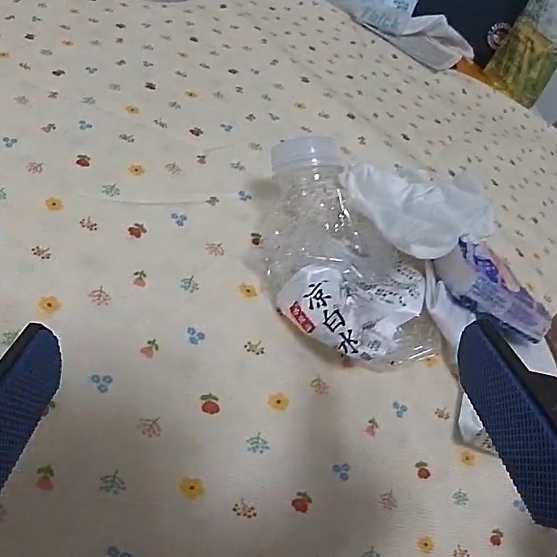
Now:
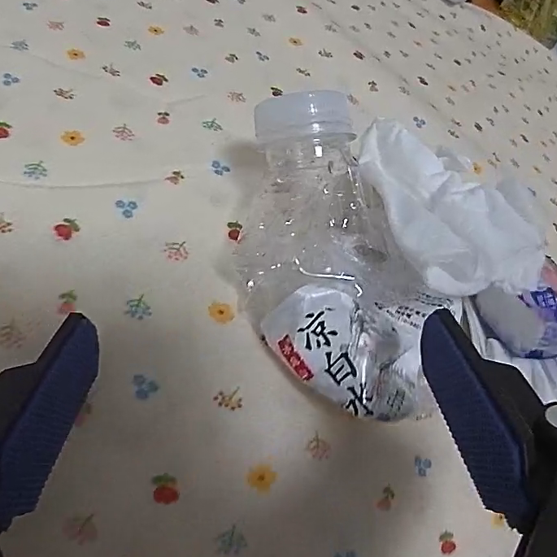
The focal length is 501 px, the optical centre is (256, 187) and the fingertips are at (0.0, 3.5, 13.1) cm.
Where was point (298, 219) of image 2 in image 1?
[303, 224]
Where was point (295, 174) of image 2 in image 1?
[300, 194]
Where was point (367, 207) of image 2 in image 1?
[352, 220]
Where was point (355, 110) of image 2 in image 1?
[347, 158]
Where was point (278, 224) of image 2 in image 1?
[288, 229]
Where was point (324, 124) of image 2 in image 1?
[321, 159]
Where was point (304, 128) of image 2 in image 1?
[306, 161]
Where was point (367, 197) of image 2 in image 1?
[353, 213]
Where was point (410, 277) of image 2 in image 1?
[385, 266]
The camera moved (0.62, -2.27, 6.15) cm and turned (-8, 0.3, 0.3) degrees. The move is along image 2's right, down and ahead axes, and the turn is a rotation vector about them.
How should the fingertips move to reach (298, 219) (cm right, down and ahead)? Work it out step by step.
Same point in image 1: (303, 224)
Lens distortion: small
Without the rotation = (303, 224) rotated by (8, -0.3, -0.3) degrees = (300, 154)
Shift in y = 154 - 219 = -65 px
Pixels from centre = 154 - 187 = -33 px
Depth = (focal length × move down - pixels from centre × move ahead) / shift = (501 × (-2.27) - (-33) × 6.15) / (-65) = (-1137.27 - (-202.95)) / (-65) = -934.32 / (-65) = 14.4 cm
Right of the camera = (x - centre x) × depth / focal length = (298 - 256) × 14.4 / 501 = 1.2 cm
Down from the camera = (y - centre y) × depth / focal length = (219 - 187) × 14.4 / 501 = 0.9 cm
Offset = (right, down, depth) - fingertips = (1.2, 0.9, 14.4) - (0.0, 3.5, 13.1) = (1.2, -2.6, 1.3) cm
Between the fingers? no
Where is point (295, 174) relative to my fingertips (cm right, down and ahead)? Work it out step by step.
Same point in image 1: (300, 194)
Lens distortion: small
Without the rotation = (300, 194) rotated by (8, -0.3, -0.3) degrees = (298, 123)
Shift in y = 123 - 174 = -51 px
Pixels from centre = 123 - 187 = -64 px
Depth = (focal length × move down - pixels from centre × move ahead) / shift = (501 × (-2.27) - (-64) × 6.15) / (-51) = (-1137.27 - (-393.6)) / (-51) = -743.67 / (-51) = 14.6 cm
Right of the camera = (x - centre x) × depth / focal length = (295 - 256) × 14.6 / 501 = 1.1 cm
Down from the camera = (y - centre y) × depth / focal length = (174 - 187) × 14.6 / 501 = -0.4 cm
Offset = (right, down, depth) - fingertips = (1.1, -0.4, 14.6) - (0.0, 3.5, 13.1) = (1.1, -3.9, 1.5) cm
Between the fingers? no
